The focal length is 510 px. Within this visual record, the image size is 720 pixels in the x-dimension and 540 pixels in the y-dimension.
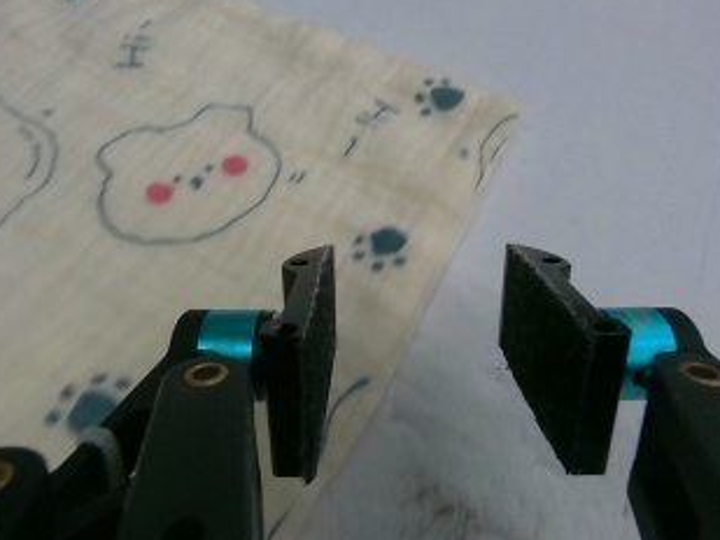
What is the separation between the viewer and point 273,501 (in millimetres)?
109

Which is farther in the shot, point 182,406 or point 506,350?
point 506,350

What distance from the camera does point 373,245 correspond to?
0.471ft

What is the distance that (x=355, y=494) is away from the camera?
110 millimetres

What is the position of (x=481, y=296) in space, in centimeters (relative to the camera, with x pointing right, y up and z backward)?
(3.3, -0.7, -13.7)

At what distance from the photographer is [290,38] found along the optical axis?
0.622 feet

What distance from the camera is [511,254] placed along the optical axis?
0.324ft

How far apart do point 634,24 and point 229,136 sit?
171 mm

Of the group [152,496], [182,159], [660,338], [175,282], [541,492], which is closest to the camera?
[152,496]

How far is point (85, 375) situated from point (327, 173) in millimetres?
86

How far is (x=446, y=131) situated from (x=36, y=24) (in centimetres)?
15.7

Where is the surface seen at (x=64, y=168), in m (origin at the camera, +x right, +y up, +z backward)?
(-0.089, 0.031, -0.153)

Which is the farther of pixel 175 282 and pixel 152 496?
pixel 175 282

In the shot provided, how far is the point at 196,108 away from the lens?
16.9cm

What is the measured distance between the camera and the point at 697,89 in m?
0.186

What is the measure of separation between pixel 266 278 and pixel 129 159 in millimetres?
62

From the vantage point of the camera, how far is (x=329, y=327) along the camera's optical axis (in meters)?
0.097

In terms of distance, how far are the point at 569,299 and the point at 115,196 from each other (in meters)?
0.128

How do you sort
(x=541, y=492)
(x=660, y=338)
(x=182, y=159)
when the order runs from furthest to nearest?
(x=182, y=159) → (x=541, y=492) → (x=660, y=338)

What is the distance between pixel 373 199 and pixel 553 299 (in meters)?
0.081

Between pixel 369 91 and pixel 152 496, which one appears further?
pixel 369 91

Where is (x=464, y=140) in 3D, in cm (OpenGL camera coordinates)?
(3.5, 4.3, -16.6)

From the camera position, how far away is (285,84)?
6.95 inches
